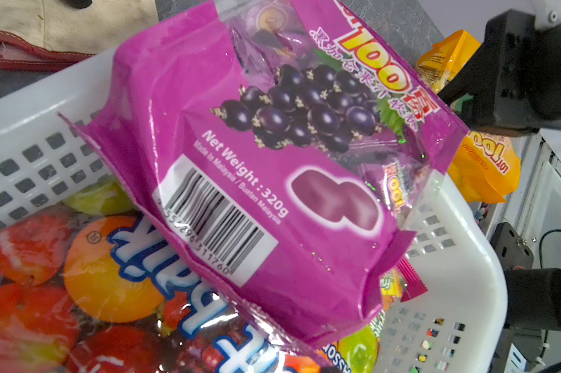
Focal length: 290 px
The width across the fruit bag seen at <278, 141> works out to 12.9 centimeters.
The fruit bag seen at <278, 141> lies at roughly 11.6 centimeters from the camera.
